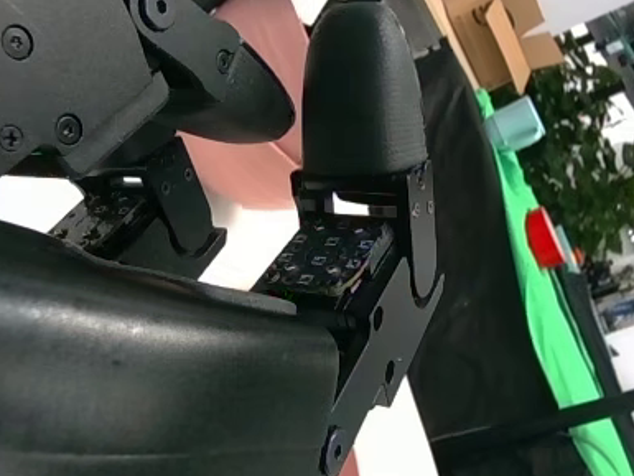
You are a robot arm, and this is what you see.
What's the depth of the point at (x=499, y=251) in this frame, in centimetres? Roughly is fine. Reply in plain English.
Roughly 94 cm from the viewpoint.
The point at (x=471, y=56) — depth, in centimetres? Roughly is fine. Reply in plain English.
It's about 219 cm away.
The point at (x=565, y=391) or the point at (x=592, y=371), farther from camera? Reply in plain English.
Looks like the point at (x=592, y=371).
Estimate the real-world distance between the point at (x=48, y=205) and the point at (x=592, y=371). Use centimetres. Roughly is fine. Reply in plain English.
93 cm
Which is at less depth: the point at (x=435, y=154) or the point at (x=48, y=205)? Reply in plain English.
That's the point at (x=48, y=205).
